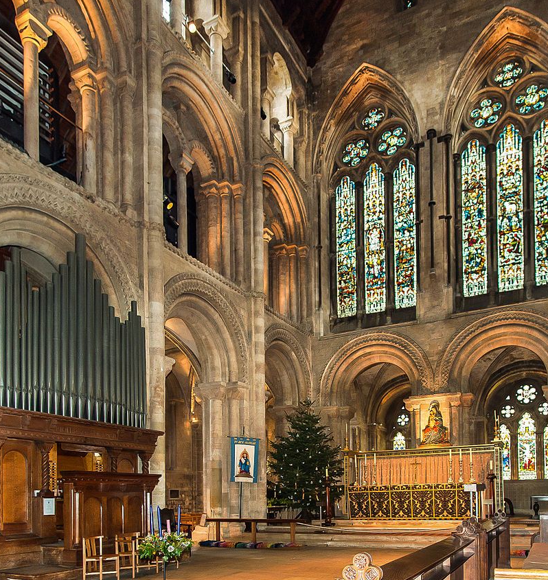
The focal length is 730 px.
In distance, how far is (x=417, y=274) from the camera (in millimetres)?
21714

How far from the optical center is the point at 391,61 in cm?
2329

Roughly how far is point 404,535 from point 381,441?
46.1 ft

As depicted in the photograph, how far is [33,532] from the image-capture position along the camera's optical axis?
1028 cm

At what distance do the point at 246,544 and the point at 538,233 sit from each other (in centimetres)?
1198

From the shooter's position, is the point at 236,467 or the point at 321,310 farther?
the point at 321,310

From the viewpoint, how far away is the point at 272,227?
23.2 metres

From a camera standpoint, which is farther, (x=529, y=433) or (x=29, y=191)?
(x=529, y=433)

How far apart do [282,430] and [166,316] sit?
746cm

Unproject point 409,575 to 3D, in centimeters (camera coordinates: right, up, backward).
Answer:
(71, -150, -385)

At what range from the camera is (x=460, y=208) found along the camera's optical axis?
852 inches

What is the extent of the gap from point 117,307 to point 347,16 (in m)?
15.5

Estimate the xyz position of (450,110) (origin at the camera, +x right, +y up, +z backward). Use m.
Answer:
(5.33, 5.42, -22.03)

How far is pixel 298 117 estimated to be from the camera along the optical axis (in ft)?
79.7

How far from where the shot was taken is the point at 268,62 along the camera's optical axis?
2243 centimetres

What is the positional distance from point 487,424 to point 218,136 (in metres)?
14.3

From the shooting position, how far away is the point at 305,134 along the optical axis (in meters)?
24.4

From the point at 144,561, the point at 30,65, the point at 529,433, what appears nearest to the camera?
the point at 144,561

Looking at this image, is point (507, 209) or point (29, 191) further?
point (507, 209)

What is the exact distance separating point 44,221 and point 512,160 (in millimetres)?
14416

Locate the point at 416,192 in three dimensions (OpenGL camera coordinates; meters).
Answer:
(4.35, 2.98, -22.26)

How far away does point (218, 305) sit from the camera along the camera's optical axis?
58.3 ft

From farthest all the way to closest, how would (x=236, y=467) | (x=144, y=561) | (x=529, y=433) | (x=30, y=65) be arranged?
(x=529, y=433) > (x=236, y=467) > (x=30, y=65) > (x=144, y=561)
